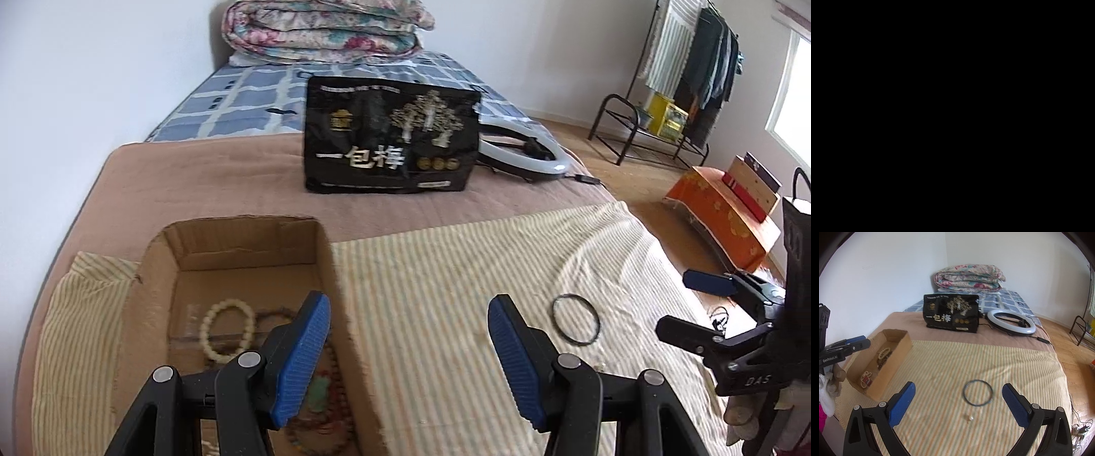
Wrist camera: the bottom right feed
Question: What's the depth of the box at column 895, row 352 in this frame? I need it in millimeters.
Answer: about 274 mm

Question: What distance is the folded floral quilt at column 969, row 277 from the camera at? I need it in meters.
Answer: about 0.884 m

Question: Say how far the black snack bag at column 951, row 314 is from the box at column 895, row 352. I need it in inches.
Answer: about 9.9 in

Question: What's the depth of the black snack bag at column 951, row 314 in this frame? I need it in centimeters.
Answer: about 39.7 cm

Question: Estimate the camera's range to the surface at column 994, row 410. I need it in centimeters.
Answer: about 19.9 cm

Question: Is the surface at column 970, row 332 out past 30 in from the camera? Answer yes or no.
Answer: no

